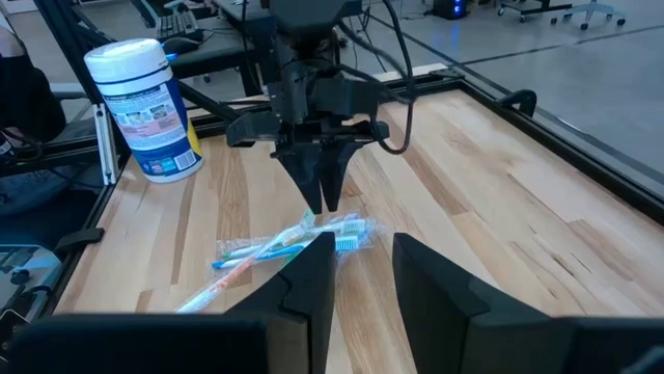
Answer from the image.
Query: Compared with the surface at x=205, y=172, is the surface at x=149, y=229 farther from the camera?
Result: no
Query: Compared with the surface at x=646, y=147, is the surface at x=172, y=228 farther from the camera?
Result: no
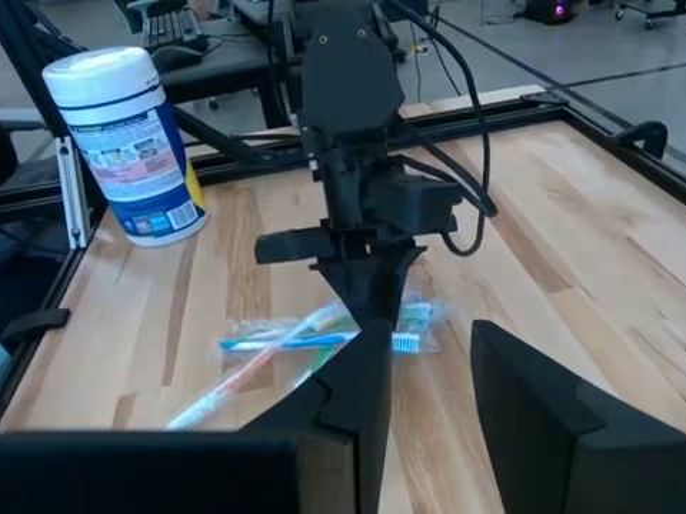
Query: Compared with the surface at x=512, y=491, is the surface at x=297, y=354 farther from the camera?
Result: yes
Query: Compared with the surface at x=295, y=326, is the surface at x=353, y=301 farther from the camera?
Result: no
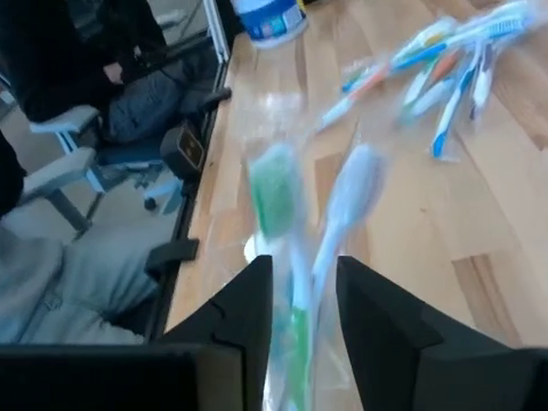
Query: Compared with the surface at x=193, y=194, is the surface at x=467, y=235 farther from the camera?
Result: no
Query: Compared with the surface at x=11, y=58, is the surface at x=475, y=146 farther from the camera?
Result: no
